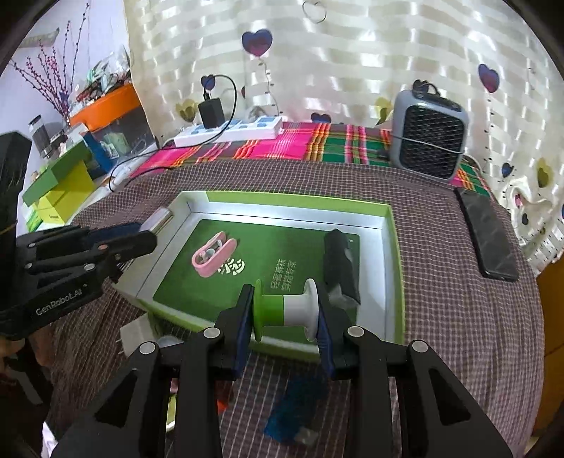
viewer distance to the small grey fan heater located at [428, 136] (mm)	219
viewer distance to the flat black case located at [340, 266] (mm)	161
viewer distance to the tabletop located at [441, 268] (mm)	175
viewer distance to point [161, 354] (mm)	63
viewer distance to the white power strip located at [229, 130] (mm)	402
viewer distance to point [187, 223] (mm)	254
